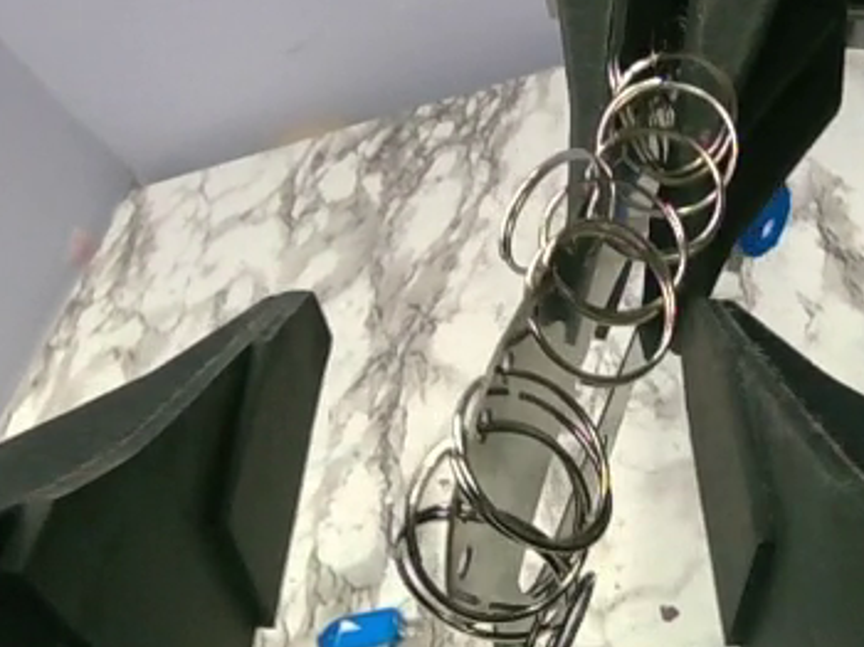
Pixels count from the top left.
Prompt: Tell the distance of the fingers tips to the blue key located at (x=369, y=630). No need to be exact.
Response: Around 16 in

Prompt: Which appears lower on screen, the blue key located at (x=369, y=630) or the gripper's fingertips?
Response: The blue key located at (x=369, y=630)

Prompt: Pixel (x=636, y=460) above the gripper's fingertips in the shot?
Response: No

